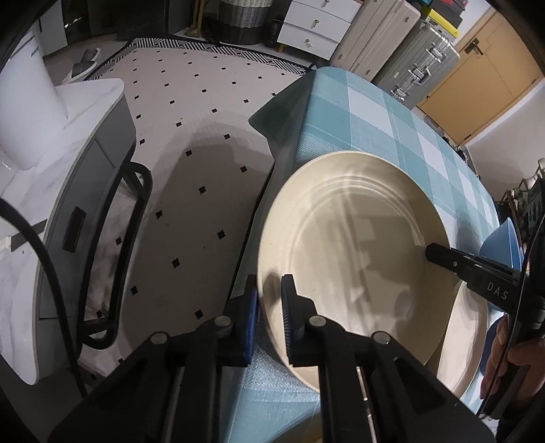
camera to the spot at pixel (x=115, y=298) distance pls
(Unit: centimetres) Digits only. 41.6
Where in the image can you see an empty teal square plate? No empty teal square plate in this image
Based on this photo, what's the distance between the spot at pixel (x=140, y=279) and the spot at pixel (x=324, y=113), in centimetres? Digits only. 55.1
